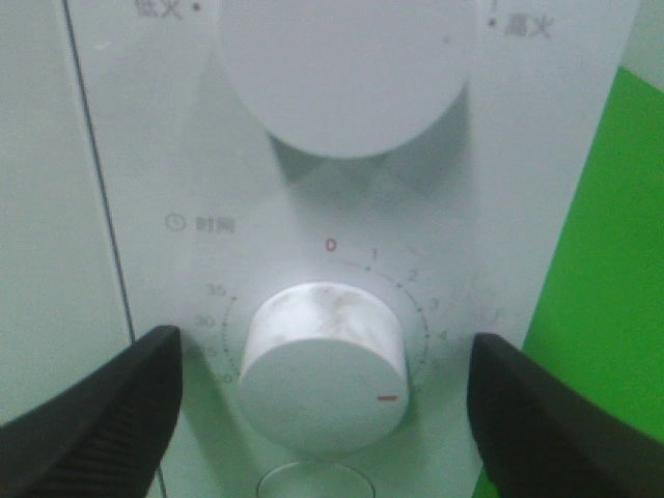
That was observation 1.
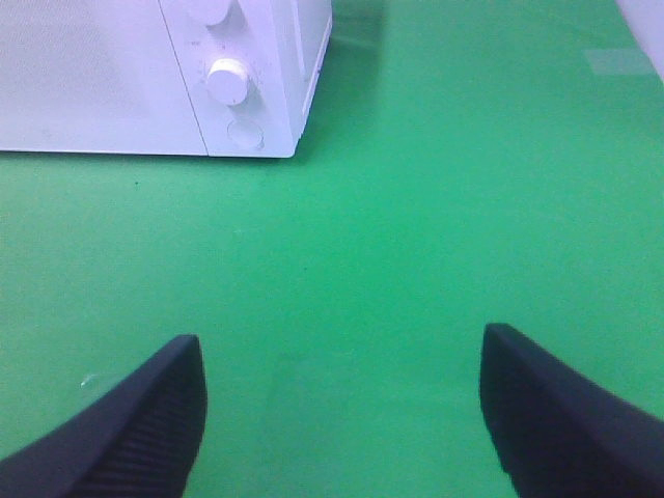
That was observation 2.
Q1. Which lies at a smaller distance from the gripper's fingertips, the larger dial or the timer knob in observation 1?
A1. timer knob

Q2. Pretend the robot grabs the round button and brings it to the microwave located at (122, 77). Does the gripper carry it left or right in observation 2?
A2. left

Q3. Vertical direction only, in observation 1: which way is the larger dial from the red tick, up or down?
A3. up

